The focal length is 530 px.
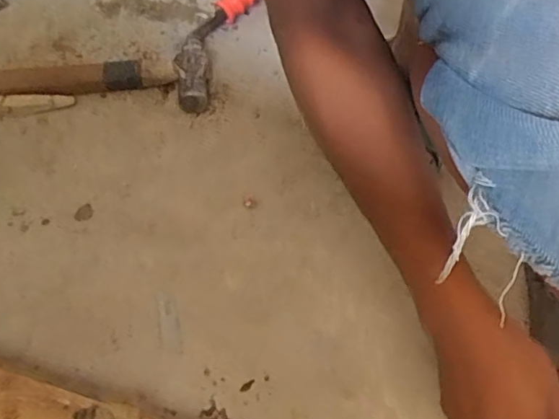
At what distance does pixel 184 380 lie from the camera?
1.575 feet

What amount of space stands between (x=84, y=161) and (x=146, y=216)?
10.9 centimetres

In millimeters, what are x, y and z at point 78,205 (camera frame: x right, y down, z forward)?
(-209, -4, 581)

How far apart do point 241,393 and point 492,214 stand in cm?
34.1

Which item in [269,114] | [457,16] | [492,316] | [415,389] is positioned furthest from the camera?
[269,114]

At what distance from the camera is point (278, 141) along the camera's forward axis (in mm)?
628

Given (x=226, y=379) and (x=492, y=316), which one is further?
(x=226, y=379)

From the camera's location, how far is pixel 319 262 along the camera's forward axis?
0.54m

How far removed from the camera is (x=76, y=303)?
51.8 cm

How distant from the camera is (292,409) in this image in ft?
1.52

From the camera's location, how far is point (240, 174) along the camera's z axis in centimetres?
59.7

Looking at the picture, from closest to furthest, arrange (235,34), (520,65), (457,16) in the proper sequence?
(520,65), (457,16), (235,34)

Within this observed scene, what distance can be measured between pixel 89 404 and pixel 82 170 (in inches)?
10.83

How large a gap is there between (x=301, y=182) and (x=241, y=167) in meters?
0.07

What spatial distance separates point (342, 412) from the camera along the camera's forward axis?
0.46 metres

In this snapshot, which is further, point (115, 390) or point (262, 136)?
point (262, 136)

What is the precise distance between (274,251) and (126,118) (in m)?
0.25

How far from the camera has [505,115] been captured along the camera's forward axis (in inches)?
6.40

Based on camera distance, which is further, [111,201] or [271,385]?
[111,201]

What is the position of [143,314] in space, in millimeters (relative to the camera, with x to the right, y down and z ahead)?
(-125, 97, 510)

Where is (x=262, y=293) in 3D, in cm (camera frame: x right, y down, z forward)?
(-1.5, 8.2, 52.2)

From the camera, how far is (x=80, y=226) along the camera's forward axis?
56.6 centimetres

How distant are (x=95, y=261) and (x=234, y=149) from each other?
0.19 meters
